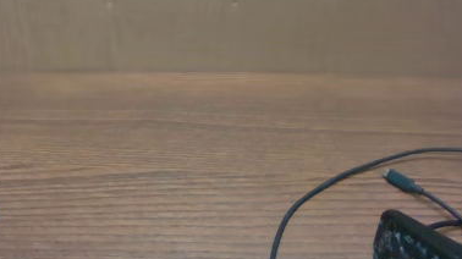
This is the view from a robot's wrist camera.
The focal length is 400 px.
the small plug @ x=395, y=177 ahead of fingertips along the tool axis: 24 centimeters
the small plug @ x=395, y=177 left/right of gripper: right
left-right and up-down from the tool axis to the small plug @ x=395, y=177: 20 centimeters to the right, 17 centimeters down
